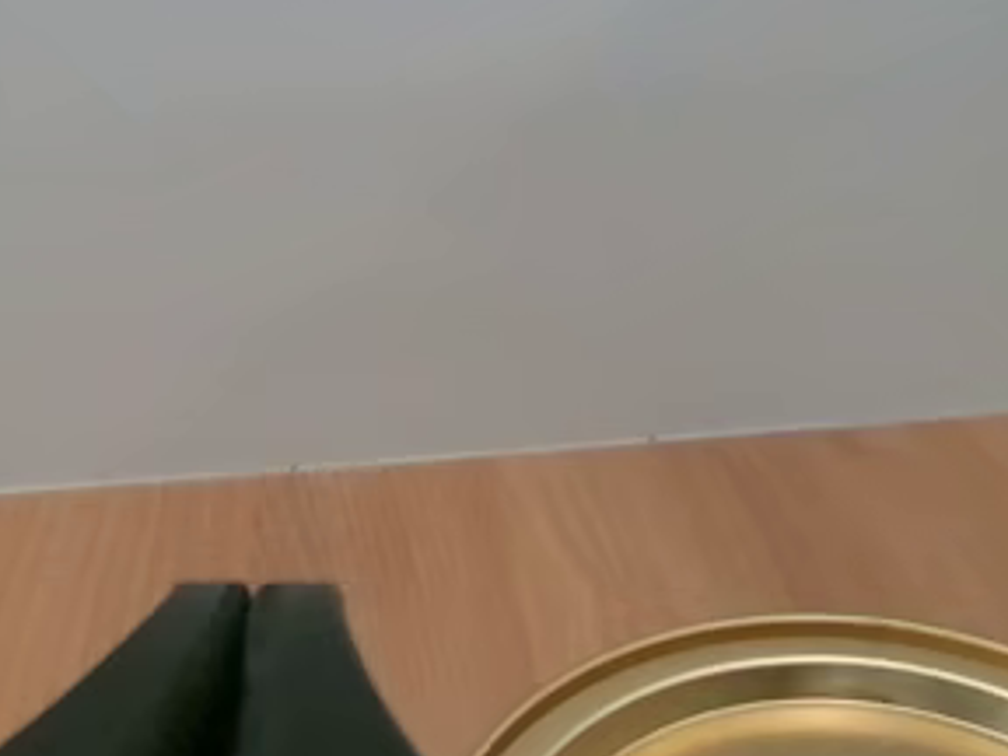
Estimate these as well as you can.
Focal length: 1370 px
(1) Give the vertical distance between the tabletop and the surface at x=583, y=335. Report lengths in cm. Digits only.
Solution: 4.8
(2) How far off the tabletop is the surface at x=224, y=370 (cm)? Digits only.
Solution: 4.5
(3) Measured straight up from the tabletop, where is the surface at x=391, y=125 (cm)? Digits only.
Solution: 13.4
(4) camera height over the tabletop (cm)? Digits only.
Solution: 27.9
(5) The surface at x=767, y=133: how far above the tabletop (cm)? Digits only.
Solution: 12.2
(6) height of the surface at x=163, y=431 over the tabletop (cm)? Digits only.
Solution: 2.1
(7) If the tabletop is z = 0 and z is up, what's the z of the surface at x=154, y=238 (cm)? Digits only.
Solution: 9.9
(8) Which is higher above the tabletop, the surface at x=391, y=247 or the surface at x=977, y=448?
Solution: surface at x=391, y=247
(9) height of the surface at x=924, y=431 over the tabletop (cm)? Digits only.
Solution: 0.0
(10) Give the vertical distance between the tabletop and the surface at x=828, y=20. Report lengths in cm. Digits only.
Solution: 16.1
